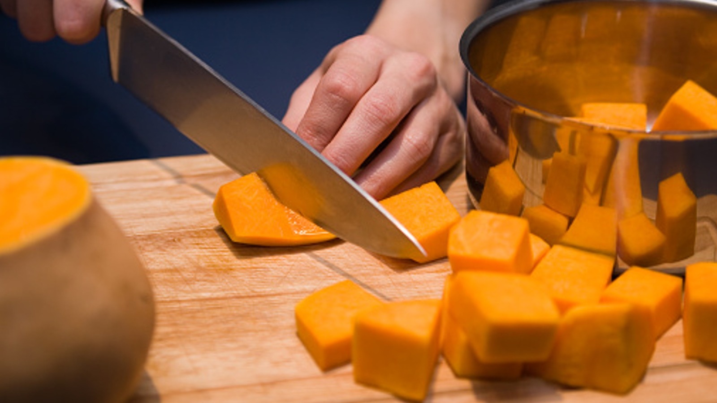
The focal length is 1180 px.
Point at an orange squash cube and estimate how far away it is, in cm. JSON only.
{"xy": [601, 348], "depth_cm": 43.8}
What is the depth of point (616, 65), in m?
0.591
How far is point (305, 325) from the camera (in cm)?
46.1
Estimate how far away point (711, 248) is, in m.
0.487
